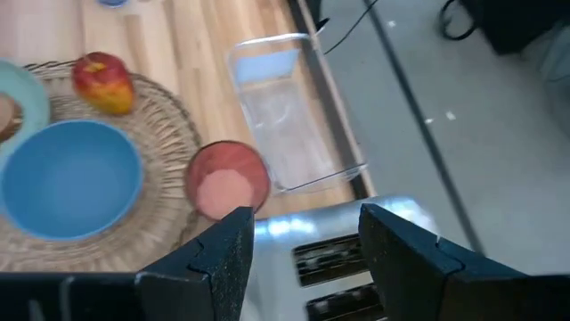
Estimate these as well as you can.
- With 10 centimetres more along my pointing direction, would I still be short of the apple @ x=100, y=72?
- Yes
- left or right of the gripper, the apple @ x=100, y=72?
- Left
